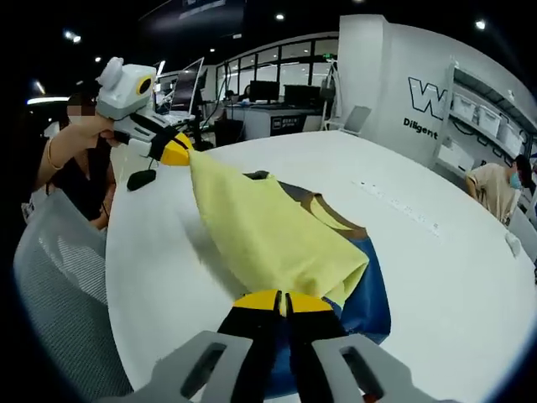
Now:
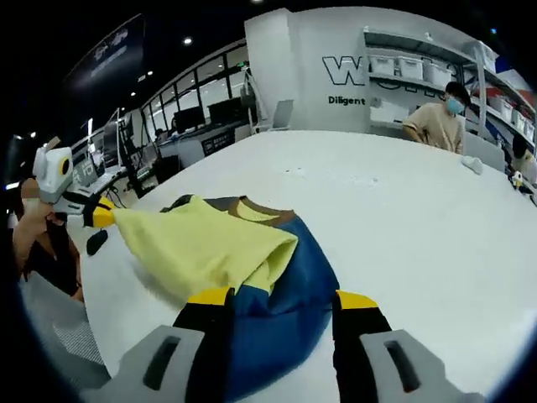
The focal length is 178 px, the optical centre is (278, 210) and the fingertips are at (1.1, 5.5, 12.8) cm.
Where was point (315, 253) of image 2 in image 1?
[377, 279]
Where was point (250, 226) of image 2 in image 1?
[327, 231]
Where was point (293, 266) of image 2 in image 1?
[359, 288]
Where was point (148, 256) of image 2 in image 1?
[221, 223]
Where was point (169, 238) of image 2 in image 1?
[253, 214]
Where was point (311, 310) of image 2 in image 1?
[367, 333]
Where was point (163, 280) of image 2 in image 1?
[232, 258]
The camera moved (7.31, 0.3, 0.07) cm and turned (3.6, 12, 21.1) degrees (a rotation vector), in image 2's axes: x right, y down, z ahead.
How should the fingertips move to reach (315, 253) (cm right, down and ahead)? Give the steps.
In image 1: (377, 279)
Lens distortion: too large to triangulate
Depth ≈ 21.8 cm
Right of the camera ≈ 4.7 cm
Down from the camera ≈ 5.5 cm
From the fingertips = (right, down, depth) − fingertips = (4.7, 5.5, 21.8) − (1.1, 5.5, 12.8) = (3.6, 0.0, 9.0) cm
Between the fingers? no
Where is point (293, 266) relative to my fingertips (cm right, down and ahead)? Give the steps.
In image 1: (359, 288)
Lens distortion: too large to triangulate
Depth ≈ 19.3 cm
Right of the camera ≈ 1.7 cm
Down from the camera ≈ 6.4 cm
From the fingertips = (right, down, depth) − fingertips = (1.7, 6.4, 19.3) − (1.1, 5.5, 12.8) = (0.6, 0.9, 6.5) cm
Between the fingers? no
